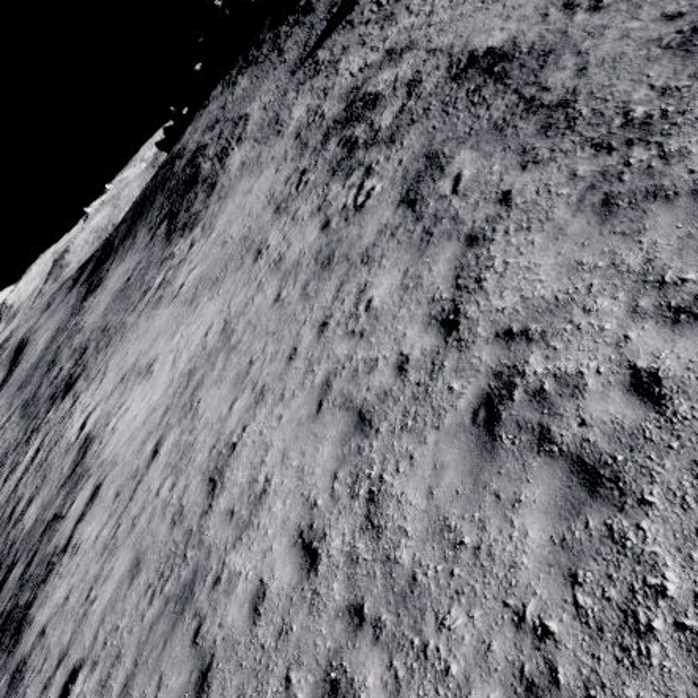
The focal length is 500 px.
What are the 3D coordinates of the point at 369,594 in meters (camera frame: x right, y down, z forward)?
(0.26, 2.87, 5.85)

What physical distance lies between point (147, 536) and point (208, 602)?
3654mm

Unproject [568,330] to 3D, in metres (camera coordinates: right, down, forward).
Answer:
(2.86, -0.25, 6.27)

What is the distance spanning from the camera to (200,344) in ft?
58.5

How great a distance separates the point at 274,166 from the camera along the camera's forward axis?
2952cm

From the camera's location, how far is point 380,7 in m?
33.8

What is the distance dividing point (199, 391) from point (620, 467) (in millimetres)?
12210

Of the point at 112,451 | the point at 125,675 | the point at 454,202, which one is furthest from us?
the point at 112,451

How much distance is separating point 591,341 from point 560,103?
24.2ft

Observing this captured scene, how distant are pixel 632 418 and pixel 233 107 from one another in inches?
2148

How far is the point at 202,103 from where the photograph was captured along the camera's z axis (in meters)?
72.7

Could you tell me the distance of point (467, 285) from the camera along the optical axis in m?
8.62

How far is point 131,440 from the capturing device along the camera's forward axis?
16152 mm

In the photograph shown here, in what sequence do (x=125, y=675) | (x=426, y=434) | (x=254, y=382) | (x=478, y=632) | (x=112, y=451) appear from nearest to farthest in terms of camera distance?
(x=478, y=632)
(x=426, y=434)
(x=125, y=675)
(x=254, y=382)
(x=112, y=451)

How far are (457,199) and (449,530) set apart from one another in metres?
7.86

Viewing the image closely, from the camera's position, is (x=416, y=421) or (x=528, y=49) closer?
(x=416, y=421)

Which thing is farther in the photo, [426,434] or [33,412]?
[33,412]

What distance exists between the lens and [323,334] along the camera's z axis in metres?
11.5

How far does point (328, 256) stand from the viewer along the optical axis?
48.3ft

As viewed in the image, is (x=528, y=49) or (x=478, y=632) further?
(x=528, y=49)

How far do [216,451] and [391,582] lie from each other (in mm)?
6575

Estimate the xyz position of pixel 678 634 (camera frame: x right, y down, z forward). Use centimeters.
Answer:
(248, 215, 349)

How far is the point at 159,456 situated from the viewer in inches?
536
